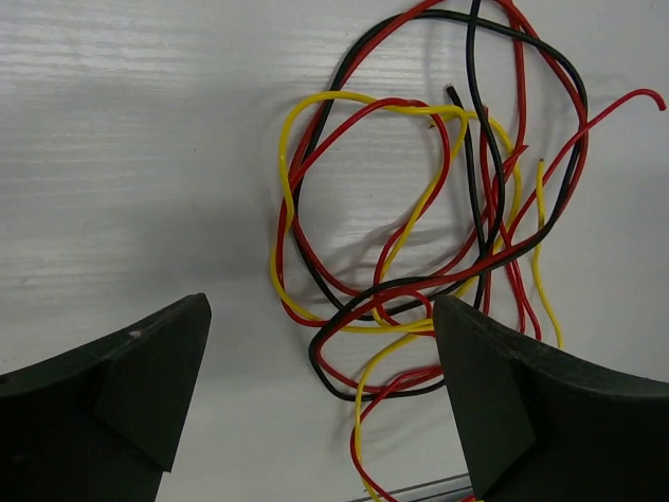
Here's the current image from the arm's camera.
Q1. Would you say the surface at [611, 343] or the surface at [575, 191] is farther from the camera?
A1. The surface at [611, 343] is the more distant one.

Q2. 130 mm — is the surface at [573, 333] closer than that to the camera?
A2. nope

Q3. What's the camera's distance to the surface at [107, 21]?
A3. Roughly 142 mm from the viewpoint.

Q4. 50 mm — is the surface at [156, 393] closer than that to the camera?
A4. nope

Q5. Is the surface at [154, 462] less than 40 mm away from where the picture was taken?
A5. nope

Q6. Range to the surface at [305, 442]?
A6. 226 mm, roughly.

